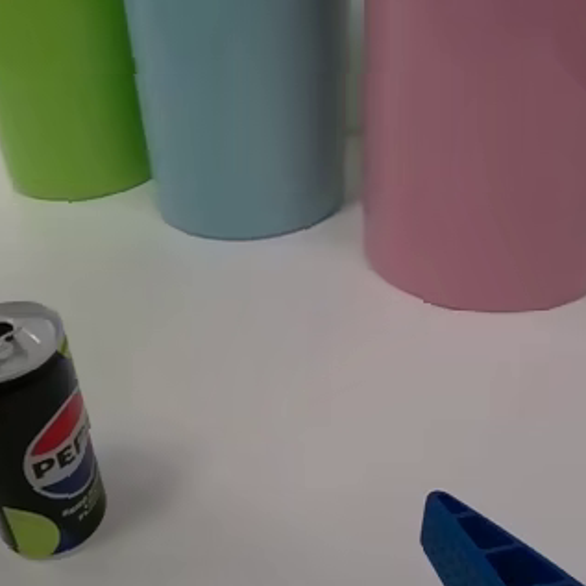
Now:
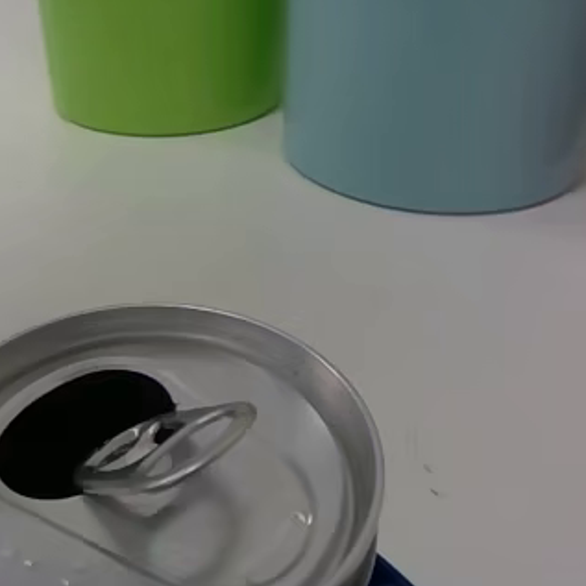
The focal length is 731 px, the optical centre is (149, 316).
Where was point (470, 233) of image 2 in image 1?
[257, 251]
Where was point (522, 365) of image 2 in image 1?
[256, 326]
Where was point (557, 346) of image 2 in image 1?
[279, 314]
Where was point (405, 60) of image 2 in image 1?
[202, 152]
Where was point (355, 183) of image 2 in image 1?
[191, 225]
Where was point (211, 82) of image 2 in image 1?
[108, 162]
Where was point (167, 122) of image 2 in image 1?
[82, 190]
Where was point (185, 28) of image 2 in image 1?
[85, 131]
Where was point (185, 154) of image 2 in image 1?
[93, 212]
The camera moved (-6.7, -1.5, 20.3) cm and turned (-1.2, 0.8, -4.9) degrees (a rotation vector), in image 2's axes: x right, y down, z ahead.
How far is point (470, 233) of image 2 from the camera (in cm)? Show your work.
Match in image 1: (257, 251)
Lens distortion: small
Without the rotation = (257, 251) rotated by (1.2, -0.8, 4.9) degrees = (253, 245)
Disparity in x = 253 - 470 = -217 px
Pixels from centre = 253 - 149 = 104 px
Depth = (focal length * move right - pixels from centre * move ahead) / disparity = (731 * (-6.7) - 104 * 20.3) / (-217) = (-4897.7 - 2111.2) / (-217) = -7008.9 / (-217) = 32.3 cm
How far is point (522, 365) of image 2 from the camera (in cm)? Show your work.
Match in image 1: (256, 326)
Lens distortion: small
Without the rotation = (256, 326) rotated by (1.2, -0.8, 4.9) degrees = (245, 319)
Disparity in x = 245 - 522 = -277 px
Pixels from centre = 245 - 149 = 96 px
Depth = (focal length * move right - pixels from centre * move ahead) / disparity = (731 * (-6.7) - 96 * 20.3) / (-277) = (-4897.7 - 1948.8) / (-277) = -6846.5 / (-277) = 24.7 cm
